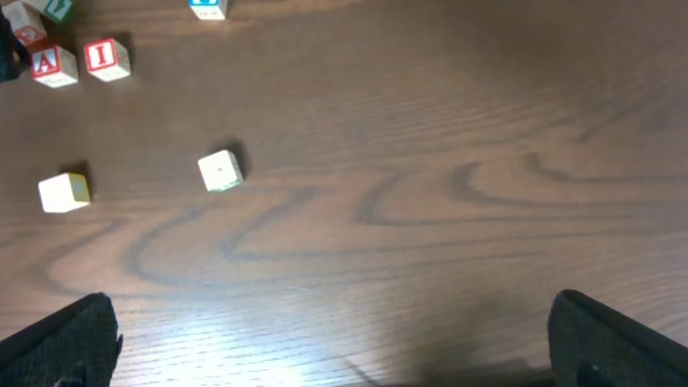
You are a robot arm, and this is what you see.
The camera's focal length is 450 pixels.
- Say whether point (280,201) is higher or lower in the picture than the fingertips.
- Point (280,201) is higher in the picture.
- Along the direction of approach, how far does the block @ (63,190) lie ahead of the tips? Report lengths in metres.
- Around 0.298 m to go.
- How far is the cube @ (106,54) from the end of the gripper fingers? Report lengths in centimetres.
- Roughly 42.8 cm.
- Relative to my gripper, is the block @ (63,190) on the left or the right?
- Left.
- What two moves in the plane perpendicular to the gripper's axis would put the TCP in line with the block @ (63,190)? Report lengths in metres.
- Move the gripper 0.251 m left and 0.127 m down.
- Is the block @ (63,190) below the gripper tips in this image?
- No.
